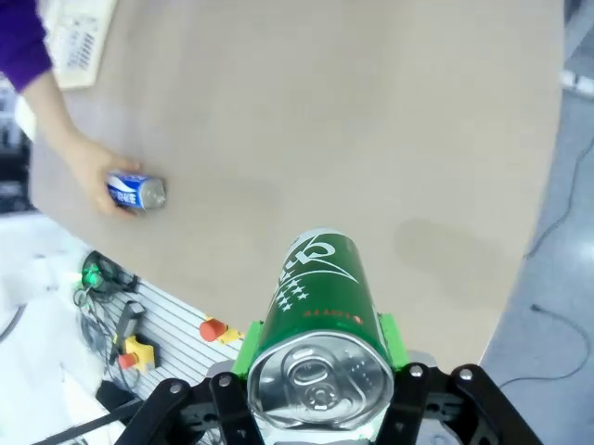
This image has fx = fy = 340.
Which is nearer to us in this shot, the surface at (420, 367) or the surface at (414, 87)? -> The surface at (420, 367).
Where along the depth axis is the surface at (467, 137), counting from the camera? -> 11.9 inches.
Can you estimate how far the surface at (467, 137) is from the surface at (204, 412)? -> 13.0 inches.
